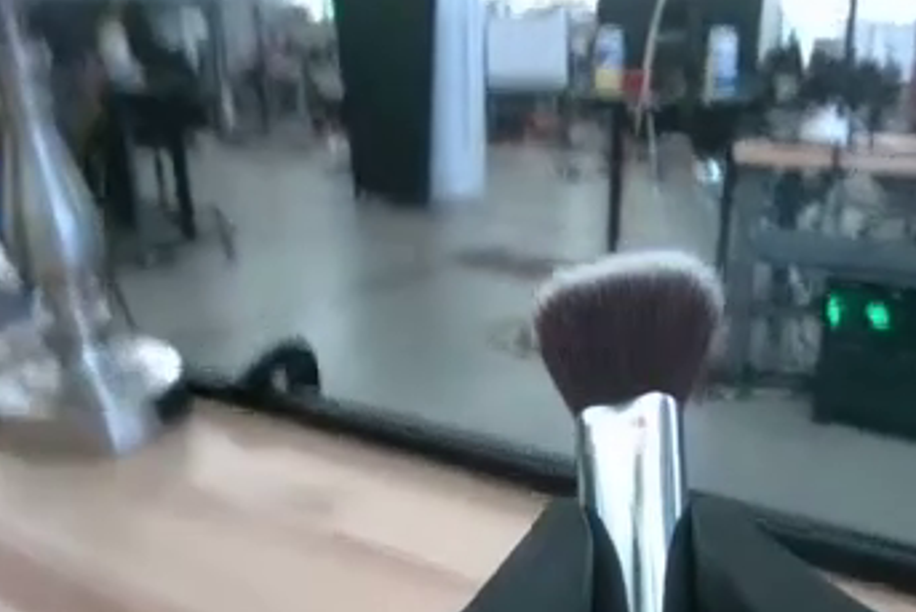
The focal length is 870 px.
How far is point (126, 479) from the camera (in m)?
0.52
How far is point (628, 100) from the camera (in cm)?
333.5
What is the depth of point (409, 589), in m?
0.42
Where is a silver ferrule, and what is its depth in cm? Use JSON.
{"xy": [631, 527], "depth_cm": 9.7}
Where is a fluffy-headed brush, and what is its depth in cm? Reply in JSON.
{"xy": [628, 324], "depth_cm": 10.5}
